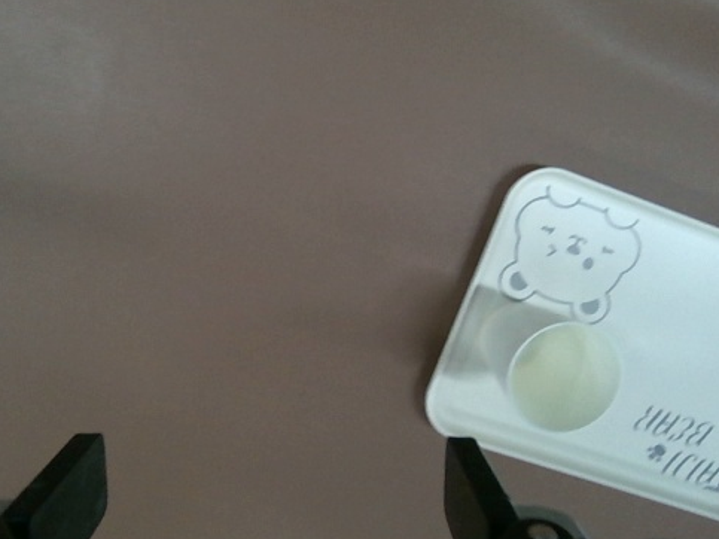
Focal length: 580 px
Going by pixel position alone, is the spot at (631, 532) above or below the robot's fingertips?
Below
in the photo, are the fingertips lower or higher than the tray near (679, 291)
Lower
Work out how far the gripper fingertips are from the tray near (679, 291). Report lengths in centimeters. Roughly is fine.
Approximately 41 centimetres
